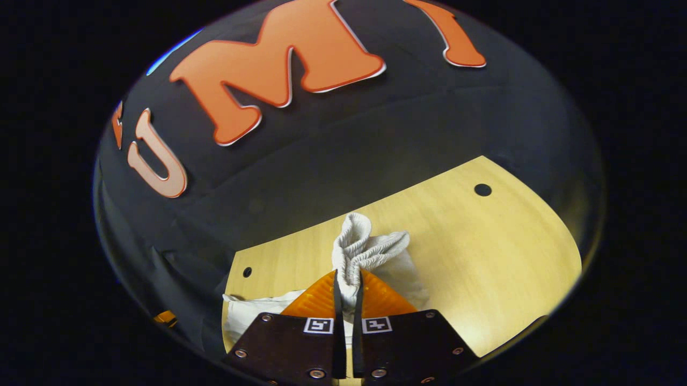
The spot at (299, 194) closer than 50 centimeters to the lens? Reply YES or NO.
YES
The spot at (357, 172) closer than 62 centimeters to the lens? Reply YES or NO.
YES
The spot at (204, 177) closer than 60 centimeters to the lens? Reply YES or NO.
YES
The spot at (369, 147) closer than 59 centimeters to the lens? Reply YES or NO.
YES
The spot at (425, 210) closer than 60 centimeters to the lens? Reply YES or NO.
YES
